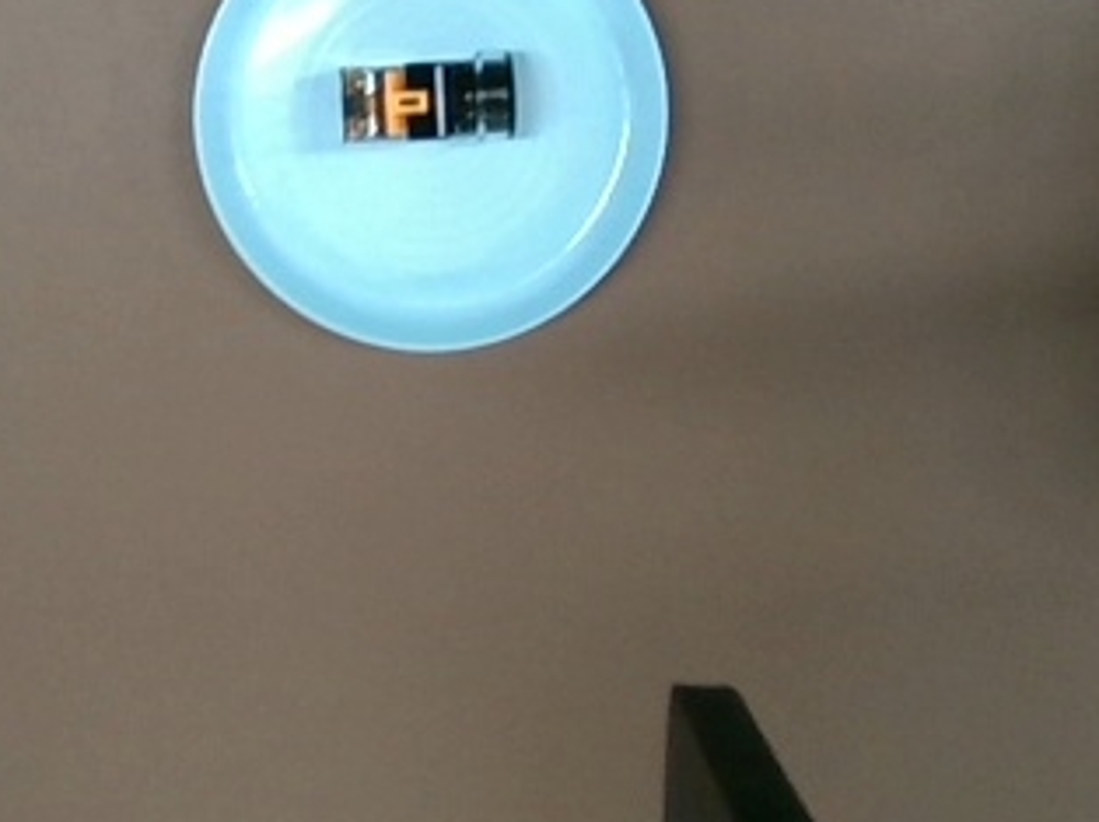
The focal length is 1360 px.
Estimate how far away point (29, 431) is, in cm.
58.5
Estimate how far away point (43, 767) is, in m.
0.606
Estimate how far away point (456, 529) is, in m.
0.574
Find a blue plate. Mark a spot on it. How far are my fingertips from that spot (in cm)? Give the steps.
Where the fingertips would meet: pixel (269, 758), depth: about 16.4 cm
Blue plate: pixel (449, 246), depth: about 54.9 cm
Forward = object depth - fingertip depth = 54.9 - 16.4 = 38.5 cm
Right of the fingertips: about 4.9 cm
Down from the fingertips: about -6.2 cm
Distance = sqrt(forward^2 + right^2 + down^2) = sqrt(38.5^2 + 4.9^2 + (-6.2)^2) = 39.3 cm
